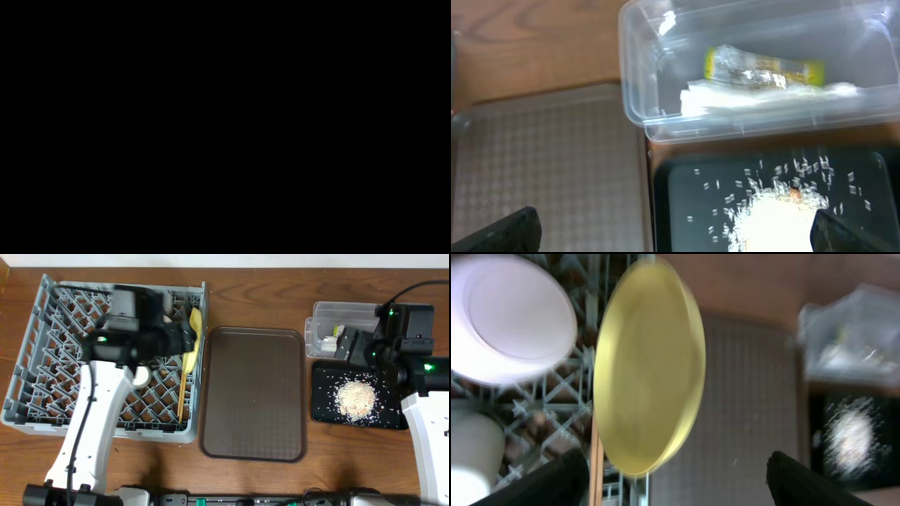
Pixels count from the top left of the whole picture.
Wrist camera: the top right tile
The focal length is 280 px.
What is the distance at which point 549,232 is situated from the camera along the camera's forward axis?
1.144 feet

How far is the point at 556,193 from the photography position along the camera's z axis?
0.358 metres

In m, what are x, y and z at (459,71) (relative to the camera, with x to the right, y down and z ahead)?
(-0.344, -0.087, 0.431)

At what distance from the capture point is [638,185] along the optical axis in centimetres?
34.3

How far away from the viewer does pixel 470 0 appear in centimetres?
45.7

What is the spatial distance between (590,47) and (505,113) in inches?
6.16

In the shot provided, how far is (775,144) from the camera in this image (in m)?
0.329

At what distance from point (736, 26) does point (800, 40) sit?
3.28 inches

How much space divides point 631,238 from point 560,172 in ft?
0.423

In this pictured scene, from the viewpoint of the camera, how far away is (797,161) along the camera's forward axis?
32.1cm

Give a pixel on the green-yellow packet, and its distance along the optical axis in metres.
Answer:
(763, 66), 0.319 metres

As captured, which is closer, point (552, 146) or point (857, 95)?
point (857, 95)

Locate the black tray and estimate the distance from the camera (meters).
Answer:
(886,193), 0.300 meters

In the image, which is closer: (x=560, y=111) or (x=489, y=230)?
(x=489, y=230)

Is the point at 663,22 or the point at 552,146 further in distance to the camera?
the point at 552,146

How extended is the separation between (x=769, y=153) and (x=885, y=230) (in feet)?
0.472

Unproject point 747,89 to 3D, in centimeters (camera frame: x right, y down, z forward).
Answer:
(8.4, -4.3, 32.5)

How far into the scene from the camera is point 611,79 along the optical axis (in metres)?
0.384

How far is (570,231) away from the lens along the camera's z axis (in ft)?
1.130
